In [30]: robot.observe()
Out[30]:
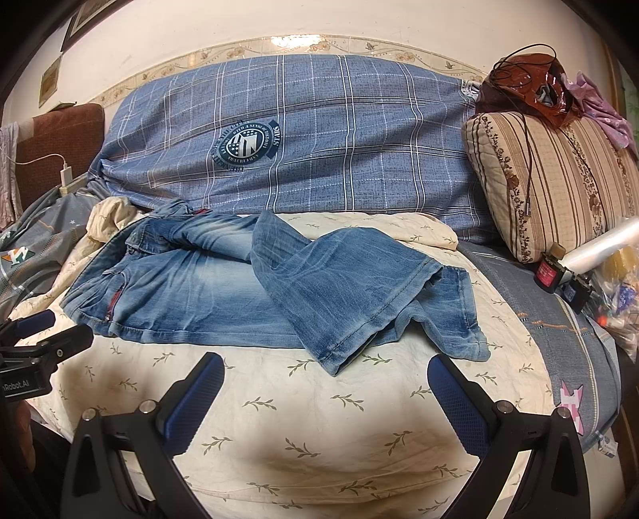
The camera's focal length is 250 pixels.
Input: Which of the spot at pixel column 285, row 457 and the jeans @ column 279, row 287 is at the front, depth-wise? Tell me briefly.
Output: Pretty sure it's the spot at pixel column 285, row 457.
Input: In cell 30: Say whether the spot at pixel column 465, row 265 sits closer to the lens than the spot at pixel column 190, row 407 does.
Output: no
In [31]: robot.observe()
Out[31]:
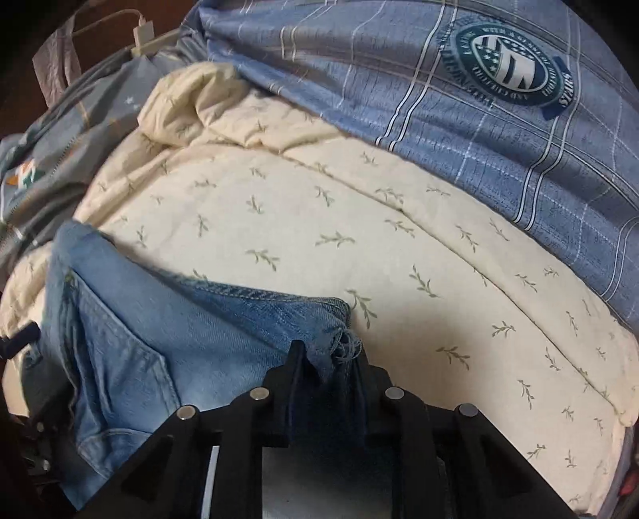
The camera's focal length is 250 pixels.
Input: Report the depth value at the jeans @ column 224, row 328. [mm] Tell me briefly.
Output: 114 mm from the camera.
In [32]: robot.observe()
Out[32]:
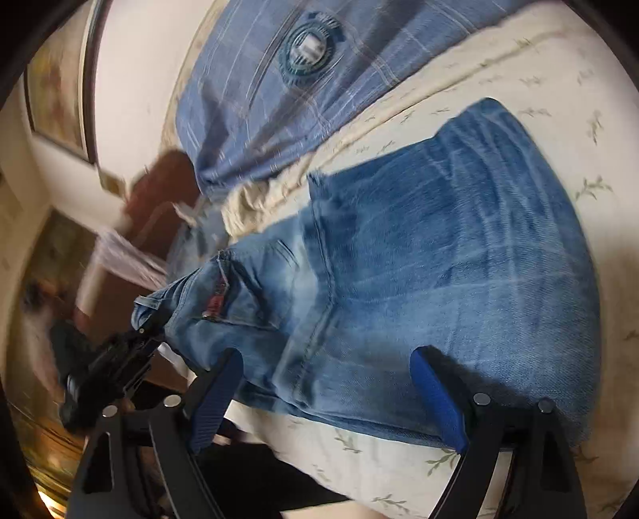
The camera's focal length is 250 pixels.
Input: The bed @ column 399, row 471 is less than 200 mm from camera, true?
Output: yes
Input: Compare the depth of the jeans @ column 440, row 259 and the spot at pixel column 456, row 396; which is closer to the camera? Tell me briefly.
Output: The spot at pixel column 456, row 396 sits closer.
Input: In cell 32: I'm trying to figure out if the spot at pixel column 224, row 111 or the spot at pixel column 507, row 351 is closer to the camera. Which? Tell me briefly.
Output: The spot at pixel column 507, row 351 is closest.
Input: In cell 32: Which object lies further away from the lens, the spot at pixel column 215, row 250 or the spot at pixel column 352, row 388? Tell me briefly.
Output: It's the spot at pixel column 215, row 250.
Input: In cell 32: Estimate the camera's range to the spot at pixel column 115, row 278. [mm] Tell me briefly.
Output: About 656 mm.
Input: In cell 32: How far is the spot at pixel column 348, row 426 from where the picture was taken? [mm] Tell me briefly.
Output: Estimated at 120 mm.
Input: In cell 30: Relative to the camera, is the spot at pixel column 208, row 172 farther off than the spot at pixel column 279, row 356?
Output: yes
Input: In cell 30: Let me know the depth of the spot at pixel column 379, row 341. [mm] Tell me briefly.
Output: The depth is 216 mm.
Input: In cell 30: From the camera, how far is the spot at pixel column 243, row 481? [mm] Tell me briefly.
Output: Close to 123 mm.
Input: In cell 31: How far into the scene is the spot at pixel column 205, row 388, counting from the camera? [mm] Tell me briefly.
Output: About 101 mm.
